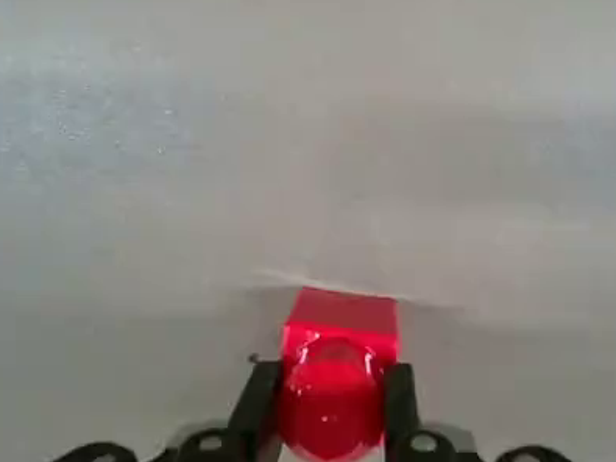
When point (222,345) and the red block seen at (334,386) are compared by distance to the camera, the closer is the red block seen at (334,386).
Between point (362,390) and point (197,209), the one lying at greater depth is point (197,209).
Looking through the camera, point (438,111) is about 18cm away.
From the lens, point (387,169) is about 19cm away.
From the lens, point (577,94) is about 18cm away.
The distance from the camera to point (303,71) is 18cm.
